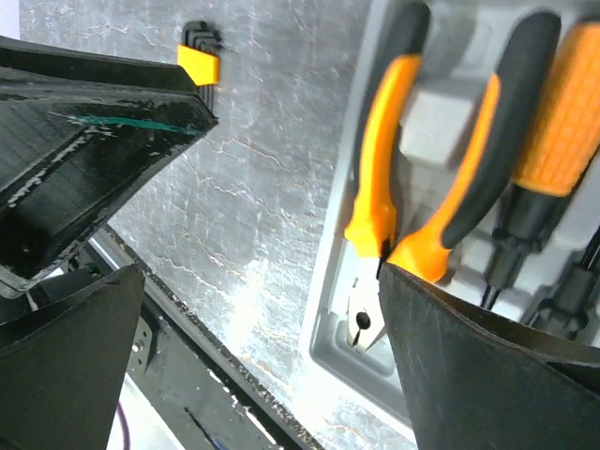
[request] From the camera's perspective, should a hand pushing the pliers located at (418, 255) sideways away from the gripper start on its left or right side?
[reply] Left
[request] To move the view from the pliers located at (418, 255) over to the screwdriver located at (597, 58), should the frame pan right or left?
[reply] Right
